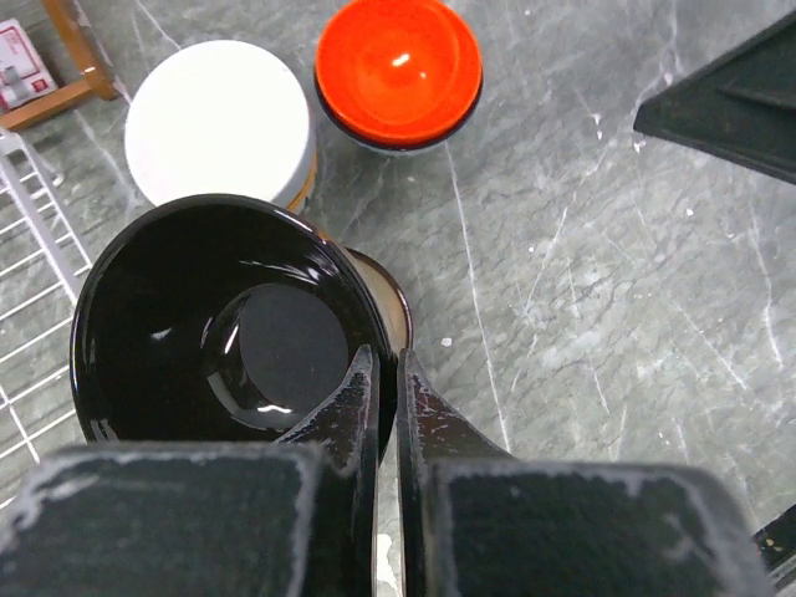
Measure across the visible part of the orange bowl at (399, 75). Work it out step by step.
Actual span ≈ 11.3 cm
Edges: (316, 74), (481, 74)
Apparent span = 481 - 316 = 165 px
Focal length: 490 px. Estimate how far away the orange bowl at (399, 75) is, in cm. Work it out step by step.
Distance from the camera = focal length · actual span / apparent span = 490 · 11.3 / 165 = 33.6 cm
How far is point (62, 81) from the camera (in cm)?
38.6
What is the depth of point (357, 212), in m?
0.377
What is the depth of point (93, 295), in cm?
15.1
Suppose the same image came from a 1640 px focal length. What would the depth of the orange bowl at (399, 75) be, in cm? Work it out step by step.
Distance from the camera = focal length · actual span / apparent span = 1640 · 11.3 / 165 = 112.3 cm
